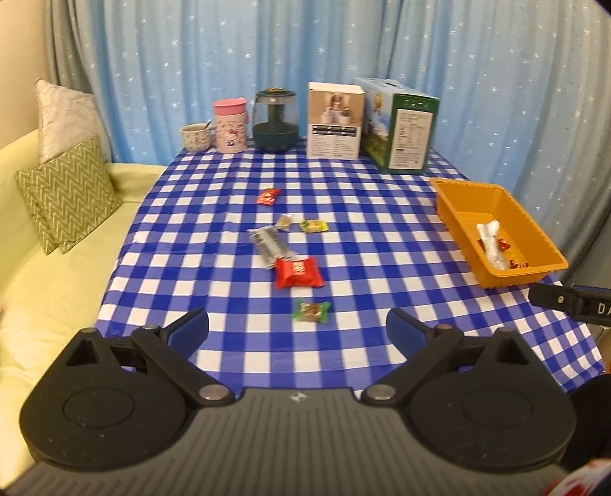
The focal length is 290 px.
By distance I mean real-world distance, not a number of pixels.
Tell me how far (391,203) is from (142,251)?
1.546ft

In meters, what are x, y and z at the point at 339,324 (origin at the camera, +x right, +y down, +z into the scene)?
(0.052, 0.103, 0.339)

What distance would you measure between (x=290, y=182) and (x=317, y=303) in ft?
1.055

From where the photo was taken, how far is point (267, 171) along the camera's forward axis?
63.6 centimetres

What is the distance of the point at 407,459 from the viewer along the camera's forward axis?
0.126 feet

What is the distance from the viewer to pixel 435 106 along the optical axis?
1.787ft

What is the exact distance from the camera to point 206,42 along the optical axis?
0.796 meters

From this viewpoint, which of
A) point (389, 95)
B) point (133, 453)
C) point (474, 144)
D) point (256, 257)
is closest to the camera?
point (133, 453)

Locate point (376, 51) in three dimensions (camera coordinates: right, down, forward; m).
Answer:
(0.244, -0.590, 0.718)

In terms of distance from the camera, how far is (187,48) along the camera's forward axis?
2.681 ft

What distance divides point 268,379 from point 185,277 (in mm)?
193

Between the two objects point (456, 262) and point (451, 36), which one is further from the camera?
point (451, 36)

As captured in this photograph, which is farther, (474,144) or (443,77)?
(474,144)

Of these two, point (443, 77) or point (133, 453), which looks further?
point (443, 77)

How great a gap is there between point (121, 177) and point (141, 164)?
4.46 inches

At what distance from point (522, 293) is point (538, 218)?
85.7 centimetres

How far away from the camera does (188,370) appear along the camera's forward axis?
6.7cm

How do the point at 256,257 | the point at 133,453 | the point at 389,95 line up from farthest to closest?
the point at 389,95 > the point at 256,257 > the point at 133,453

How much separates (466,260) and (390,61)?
2.296 ft

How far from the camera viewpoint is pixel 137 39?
2.673ft

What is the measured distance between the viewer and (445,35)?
2.150ft

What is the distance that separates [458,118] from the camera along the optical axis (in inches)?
32.17

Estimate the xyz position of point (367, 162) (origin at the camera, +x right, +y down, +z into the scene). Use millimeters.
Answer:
(177, -200, 692)
